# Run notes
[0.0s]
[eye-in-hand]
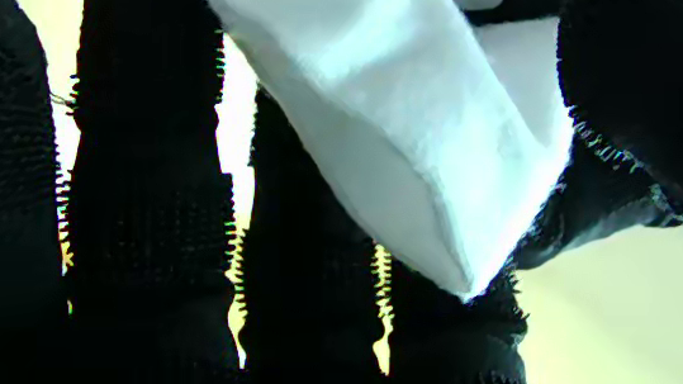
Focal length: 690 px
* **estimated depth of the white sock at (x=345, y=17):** 3 in
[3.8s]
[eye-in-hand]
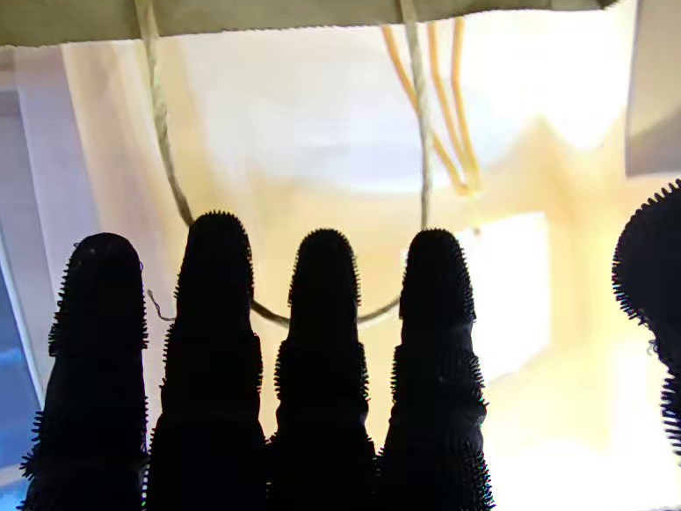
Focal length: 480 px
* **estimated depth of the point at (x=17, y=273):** 12 in
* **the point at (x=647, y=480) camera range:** 30 in
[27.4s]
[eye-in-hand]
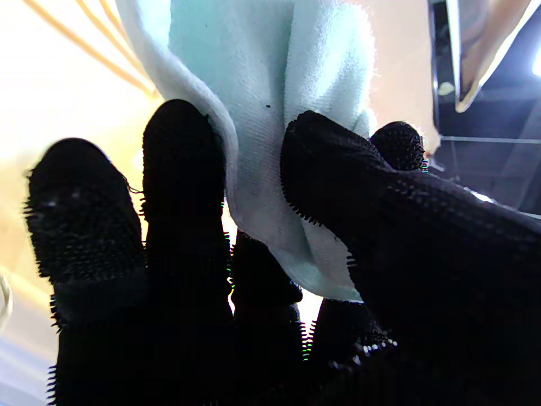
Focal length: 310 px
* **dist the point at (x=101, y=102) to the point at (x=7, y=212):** 8 in
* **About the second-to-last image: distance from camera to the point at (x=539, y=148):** 24 in
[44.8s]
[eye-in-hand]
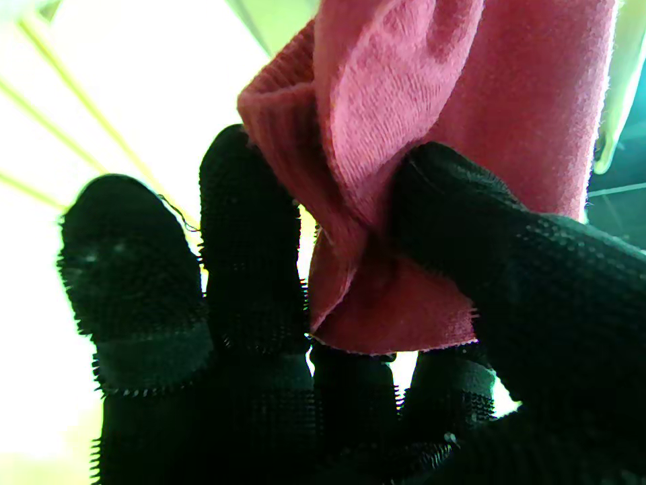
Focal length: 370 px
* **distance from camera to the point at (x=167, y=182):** 21 in
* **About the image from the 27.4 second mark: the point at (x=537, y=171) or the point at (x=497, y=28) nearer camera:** The point at (x=497, y=28)
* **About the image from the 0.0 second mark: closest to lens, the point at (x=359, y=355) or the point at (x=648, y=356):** The point at (x=359, y=355)
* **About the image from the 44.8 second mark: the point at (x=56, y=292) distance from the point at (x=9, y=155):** 7 in
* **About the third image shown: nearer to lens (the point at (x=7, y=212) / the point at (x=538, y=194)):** The point at (x=7, y=212)
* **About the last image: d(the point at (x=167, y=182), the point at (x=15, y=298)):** 9 in
